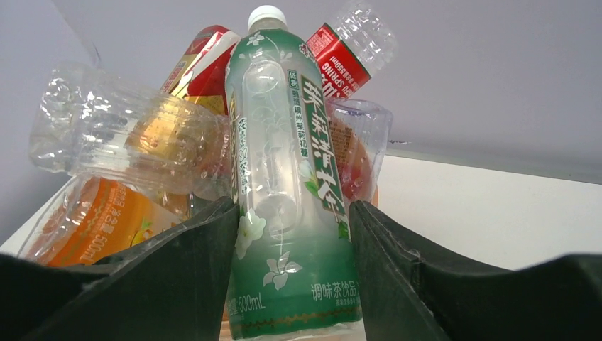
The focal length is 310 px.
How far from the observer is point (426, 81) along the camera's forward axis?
20.05 inches

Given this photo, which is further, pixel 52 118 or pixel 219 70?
pixel 219 70

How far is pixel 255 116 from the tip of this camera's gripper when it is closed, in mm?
47

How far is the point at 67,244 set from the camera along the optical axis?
0.439 feet

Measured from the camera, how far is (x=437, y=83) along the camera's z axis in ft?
1.661

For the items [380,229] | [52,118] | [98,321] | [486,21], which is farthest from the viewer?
[486,21]

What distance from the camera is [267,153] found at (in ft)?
0.425

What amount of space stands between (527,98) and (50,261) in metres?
0.601

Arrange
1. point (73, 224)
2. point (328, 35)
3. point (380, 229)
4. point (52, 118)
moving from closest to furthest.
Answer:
point (380, 229) < point (73, 224) < point (52, 118) < point (328, 35)

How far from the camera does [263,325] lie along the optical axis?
10.6 cm

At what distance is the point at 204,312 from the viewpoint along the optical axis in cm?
8.6

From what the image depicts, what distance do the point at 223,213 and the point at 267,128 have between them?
42mm

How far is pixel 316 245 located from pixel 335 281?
0.014m

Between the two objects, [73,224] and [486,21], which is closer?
[73,224]

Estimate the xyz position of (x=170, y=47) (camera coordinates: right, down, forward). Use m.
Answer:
(-0.263, -0.251, 0.626)

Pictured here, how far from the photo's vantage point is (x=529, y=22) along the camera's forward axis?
0.404 meters

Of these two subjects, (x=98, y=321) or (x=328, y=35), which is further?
(x=328, y=35)

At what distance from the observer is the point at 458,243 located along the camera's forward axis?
1.487 feet

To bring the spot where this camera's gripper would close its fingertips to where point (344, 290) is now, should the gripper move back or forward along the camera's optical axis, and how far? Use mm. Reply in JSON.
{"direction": "back", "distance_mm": 38}

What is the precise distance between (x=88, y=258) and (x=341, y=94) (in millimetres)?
190

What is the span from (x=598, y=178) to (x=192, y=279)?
67.0cm

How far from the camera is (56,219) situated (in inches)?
5.63

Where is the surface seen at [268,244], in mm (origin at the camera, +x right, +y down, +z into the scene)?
(-11, 28, 113)

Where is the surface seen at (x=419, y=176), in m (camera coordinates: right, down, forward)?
(0.218, 0.013, 0.549)

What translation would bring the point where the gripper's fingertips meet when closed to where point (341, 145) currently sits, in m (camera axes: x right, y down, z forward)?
(0.032, -0.034, 0.064)

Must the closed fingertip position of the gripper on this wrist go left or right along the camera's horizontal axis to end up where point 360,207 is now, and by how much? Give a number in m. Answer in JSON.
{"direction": "right", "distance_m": 0.027}

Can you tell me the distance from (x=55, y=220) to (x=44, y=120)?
6.8 cm
